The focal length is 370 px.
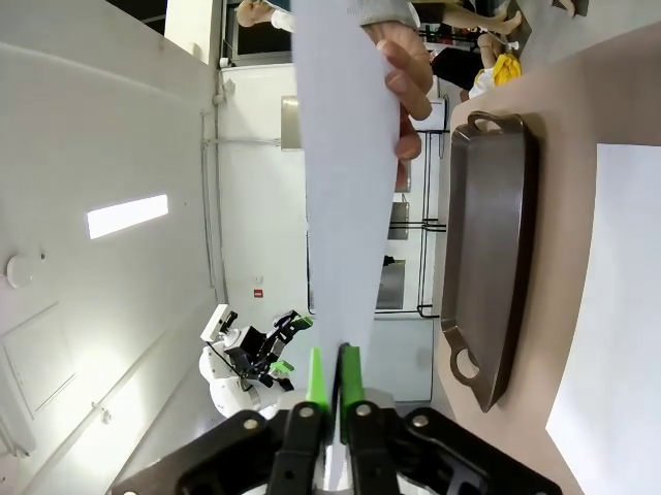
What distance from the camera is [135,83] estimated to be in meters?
2.39

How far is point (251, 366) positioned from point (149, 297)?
2646mm

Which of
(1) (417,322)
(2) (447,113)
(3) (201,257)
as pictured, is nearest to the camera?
(2) (447,113)

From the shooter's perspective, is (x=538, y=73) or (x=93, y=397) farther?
(x=93, y=397)

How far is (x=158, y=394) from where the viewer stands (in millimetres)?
2887

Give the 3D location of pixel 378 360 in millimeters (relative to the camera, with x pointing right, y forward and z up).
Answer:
(580, 4668, -1309)

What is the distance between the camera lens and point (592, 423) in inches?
9.86

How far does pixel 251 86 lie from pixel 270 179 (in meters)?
1.14

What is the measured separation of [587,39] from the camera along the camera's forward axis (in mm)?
1015

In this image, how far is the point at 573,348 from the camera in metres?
0.30

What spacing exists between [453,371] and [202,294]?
12.694 ft

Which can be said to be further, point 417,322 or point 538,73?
point 417,322

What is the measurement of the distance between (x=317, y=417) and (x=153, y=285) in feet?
10.70

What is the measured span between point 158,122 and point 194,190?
1.02 metres

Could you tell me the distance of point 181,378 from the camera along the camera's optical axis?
11.091 ft

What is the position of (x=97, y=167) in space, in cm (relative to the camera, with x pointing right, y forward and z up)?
(-159.3, 211.1, 61.9)

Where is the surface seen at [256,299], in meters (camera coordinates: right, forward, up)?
(-0.977, 4.654, -0.515)

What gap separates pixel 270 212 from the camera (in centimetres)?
430.7

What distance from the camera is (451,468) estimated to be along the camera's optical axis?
0.265 feet

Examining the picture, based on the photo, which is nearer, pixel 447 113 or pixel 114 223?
pixel 114 223

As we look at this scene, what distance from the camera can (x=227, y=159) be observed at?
4.16 meters

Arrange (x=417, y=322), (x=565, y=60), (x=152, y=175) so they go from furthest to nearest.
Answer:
(x=417, y=322)
(x=152, y=175)
(x=565, y=60)

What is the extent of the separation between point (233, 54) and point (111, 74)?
2173mm
